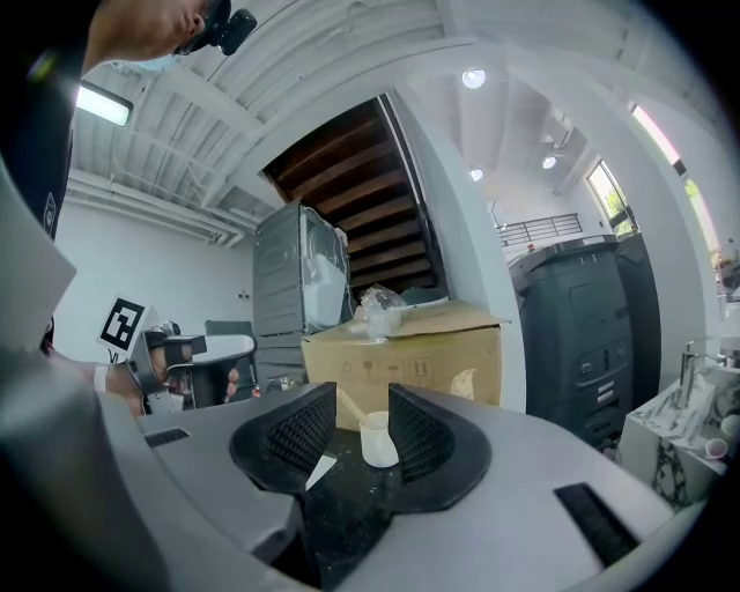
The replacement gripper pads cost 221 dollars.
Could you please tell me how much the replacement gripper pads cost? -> The replacement gripper pads cost 221 dollars.
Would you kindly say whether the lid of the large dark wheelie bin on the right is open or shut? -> Shut
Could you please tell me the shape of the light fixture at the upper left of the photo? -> Long and rectangular
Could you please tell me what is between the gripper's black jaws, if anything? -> A small white cup with a handle
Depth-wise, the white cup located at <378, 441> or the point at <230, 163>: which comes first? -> The white cup located at <378, 441>.
